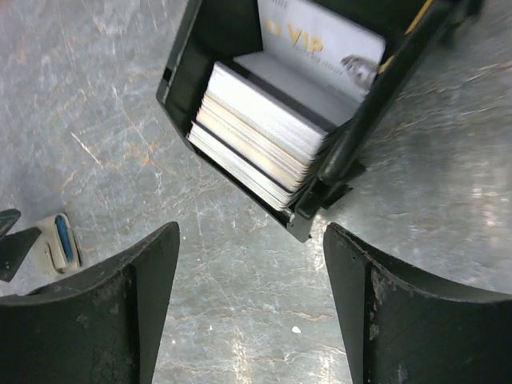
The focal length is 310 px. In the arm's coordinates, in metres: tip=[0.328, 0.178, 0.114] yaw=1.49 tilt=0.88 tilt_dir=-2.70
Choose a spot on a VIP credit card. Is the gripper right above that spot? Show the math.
VIP credit card: at (331, 50)
Going straight down, the gripper lands at: (291, 211)
Offset right in the image ≈ 0.018 m
Offset up in the image ≈ 0.093 m
Image right, in the arm's axes = (cos(yaw), sin(yaw)) = (cos(1.49), sin(1.49)) = (0.081, 0.997)
Image up, in the arm's axes = (-sin(yaw), cos(yaw)) = (-0.997, 0.081)
Move = offset right * image right + offset up * image up = 0.018 * (0.081, 0.997) + 0.093 * (-0.997, 0.081) = (-0.091, 0.025) m
Goal = tip + move = (0.328, 0.178) + (-0.091, 0.025) = (0.237, 0.203) m
Distance to move = sqrt((-0.091)^2 + 0.025^2) = 0.094 m
Lined up (within 0.02 m)? 0.094 >= 0.02, so no
